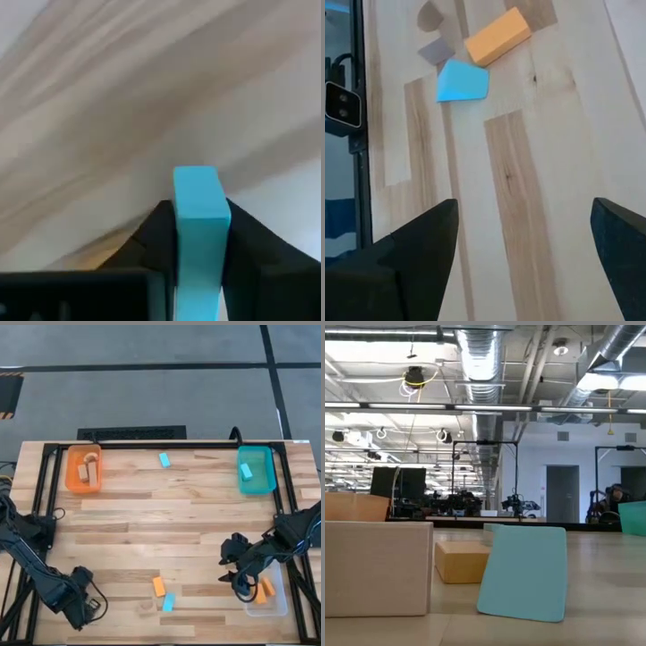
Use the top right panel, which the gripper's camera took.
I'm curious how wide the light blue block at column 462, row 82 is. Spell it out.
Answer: Five centimetres.
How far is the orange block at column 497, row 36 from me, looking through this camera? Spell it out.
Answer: Twenty-seven centimetres.
